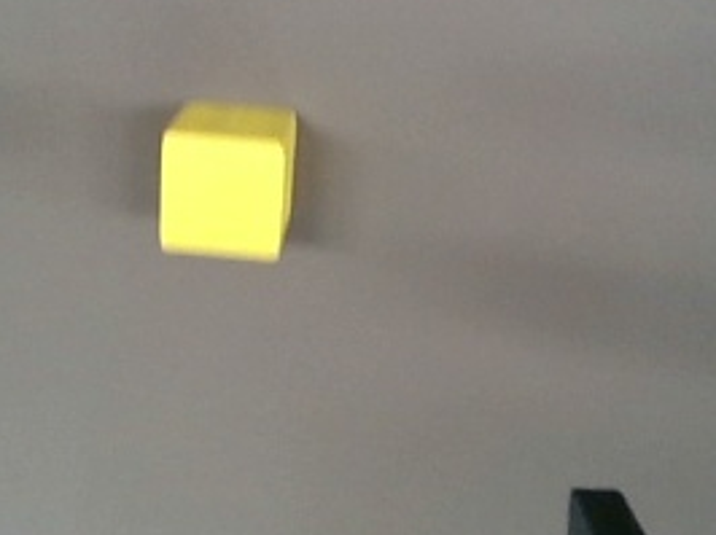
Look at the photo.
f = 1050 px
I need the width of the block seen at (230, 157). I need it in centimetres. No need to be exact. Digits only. 5
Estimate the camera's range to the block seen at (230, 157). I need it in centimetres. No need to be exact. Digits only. 41
